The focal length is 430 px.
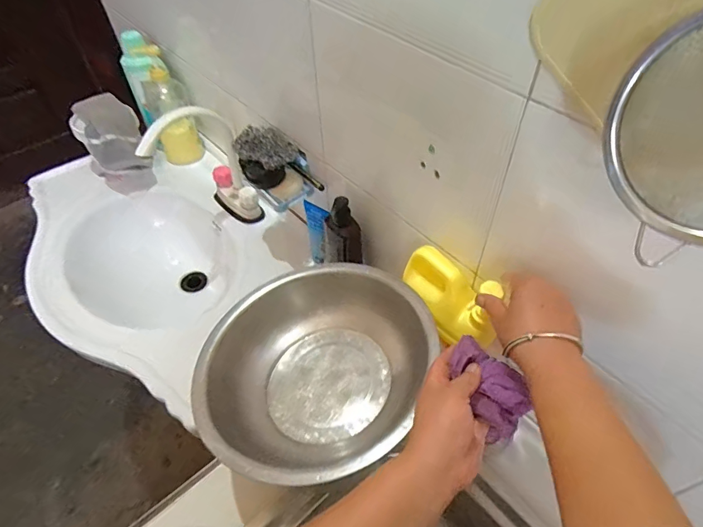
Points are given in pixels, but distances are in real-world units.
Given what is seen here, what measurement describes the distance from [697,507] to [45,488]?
66.39 inches

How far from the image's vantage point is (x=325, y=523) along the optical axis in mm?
313

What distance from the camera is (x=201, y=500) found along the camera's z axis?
1.928 ft

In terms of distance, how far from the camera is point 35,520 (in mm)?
1364

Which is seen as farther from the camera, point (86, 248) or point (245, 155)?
point (86, 248)

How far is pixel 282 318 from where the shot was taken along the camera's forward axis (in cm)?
59.7

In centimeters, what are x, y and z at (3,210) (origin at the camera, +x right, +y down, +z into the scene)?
(-159.8, -24.6, 216.5)

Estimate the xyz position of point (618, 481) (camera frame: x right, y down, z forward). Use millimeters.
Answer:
(174, 142, 262)

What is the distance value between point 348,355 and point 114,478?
120.9cm

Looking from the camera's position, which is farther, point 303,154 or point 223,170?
point 223,170

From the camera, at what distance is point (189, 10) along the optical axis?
1.033m

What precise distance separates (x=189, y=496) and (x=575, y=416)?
513 millimetres

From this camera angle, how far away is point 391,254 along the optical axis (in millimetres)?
770

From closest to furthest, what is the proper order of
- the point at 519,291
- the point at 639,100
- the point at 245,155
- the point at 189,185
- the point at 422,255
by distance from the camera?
1. the point at 639,100
2. the point at 519,291
3. the point at 422,255
4. the point at 245,155
5. the point at 189,185

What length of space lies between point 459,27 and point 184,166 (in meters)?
0.812

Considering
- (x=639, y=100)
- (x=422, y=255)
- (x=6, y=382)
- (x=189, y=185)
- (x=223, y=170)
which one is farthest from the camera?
(x=6, y=382)

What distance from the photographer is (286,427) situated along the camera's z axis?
1.726 feet

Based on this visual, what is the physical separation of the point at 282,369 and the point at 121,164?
70.2cm

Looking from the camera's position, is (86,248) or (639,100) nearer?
(639,100)

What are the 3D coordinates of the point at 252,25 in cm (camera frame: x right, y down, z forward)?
(-24.8, -61.2, 113.4)

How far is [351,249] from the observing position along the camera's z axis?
71.7cm

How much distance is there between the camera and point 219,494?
59.2 cm

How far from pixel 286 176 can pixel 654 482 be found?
26.87 inches
